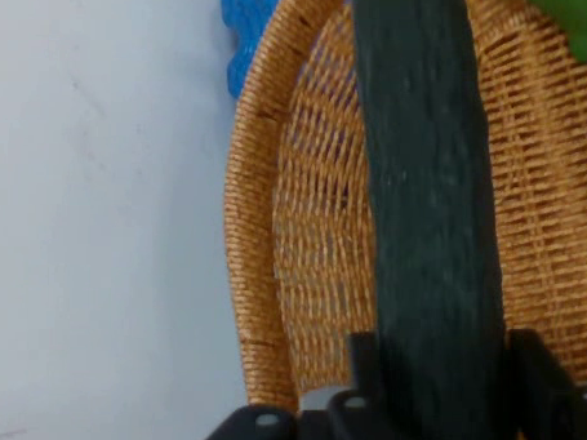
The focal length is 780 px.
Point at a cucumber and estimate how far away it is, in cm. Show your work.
Pixel: (427, 210)
Edges: (376, 239), (494, 229)
Size in the image = √((494 − 376)² + (239 − 229)²) = 118 px
Actual size ≈ 2.7 cm
Depth = focal length × actual size / size in the image = 780 × 2.7 / 118 = 17.8 cm
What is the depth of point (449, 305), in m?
0.169
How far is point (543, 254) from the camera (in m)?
0.311
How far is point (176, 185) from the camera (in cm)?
44.7
